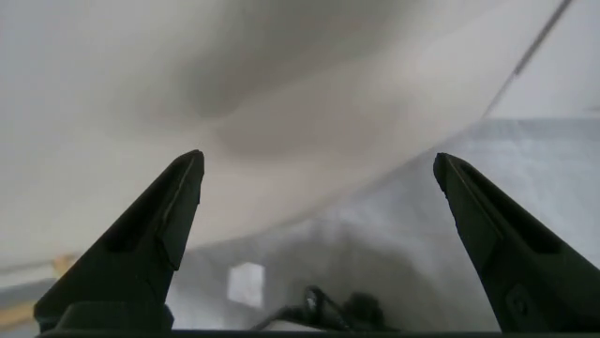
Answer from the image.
(1) What is the depth separation between pixel x=484, y=97 and pixel x=379, y=191, the farther of the two, in centimetres? Round it. Leave out the unit.
Solution: 30
(2) What distance is there between pixel x=497, y=27 and pixel x=472, y=298, in centimetres? Round it. Leave out the unit.
Solution: 53
(3) What's the length of the vector from pixel x=484, y=97 to pixel x=219, y=272, in centimetres? Round it. Leave out the unit.
Solution: 74
(4) how far pixel x=361, y=282 from pixel x=379, y=191
[centimetres] Round it. Leave out the unit.
Solution: 20
(5) What distance is pixel x=472, y=298 from the camera at, in centimetres? Round it. Leave out the unit.
Solution: 58
(6) how far away is pixel x=497, y=27 from the camera in this shot
[centimetres] Round it. Leave out the unit.
Solution: 24
(7) Estimate the camera's range to pixel x=219, y=272. [centimetres] Round it. Leave out the unit.
Solution: 83
(8) For my depth test, please say which of pixel x=212, y=288 and pixel x=361, y=282 is the farther object.
Solution: pixel x=212, y=288
